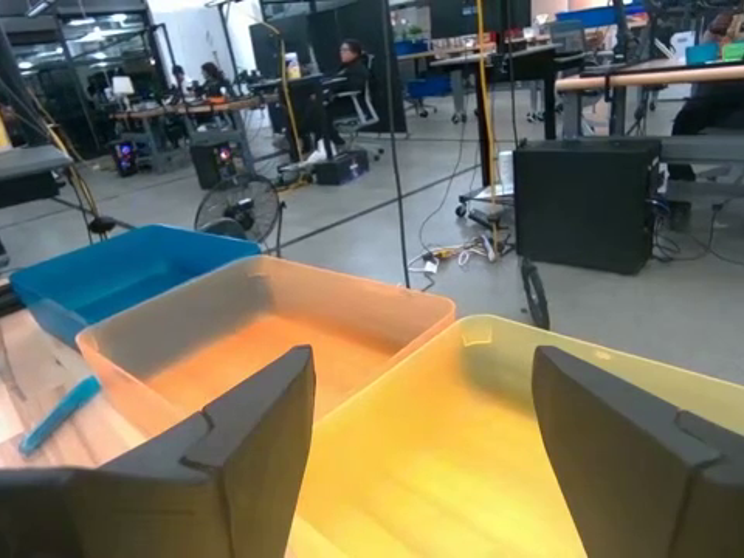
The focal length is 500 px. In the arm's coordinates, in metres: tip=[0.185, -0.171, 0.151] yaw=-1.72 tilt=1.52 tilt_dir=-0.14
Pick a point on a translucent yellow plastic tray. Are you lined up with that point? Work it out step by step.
Translucent yellow plastic tray: pixel (431, 482)
Where the gripper would land, going straight down: below the picture
Error right in the picture ~ -0.001 m
Error up in the picture ~ 0.132 m
Picture right, in the arm's axes = (cos(yaw), sin(yaw)) = (cos(-1.72), sin(-1.72)) = (-0.149, -0.989)
Picture up, in the arm's axes = (-sin(yaw), cos(yaw)) = (0.989, -0.149)
Move = error right * picture right + error up * picture up = -0.001 * (-0.149, -0.989) + 0.132 * (0.989, -0.149) = (0.131, -0.019) m
Goal = tip + move = (0.185, -0.171) + (0.131, -0.019) = (0.316, -0.190) m
Distance to move = sqrt(0.131**2 + (-0.019)**2) = 0.132 m
Lined up (within 0.02 m)? 0.132 >= 0.02, so no
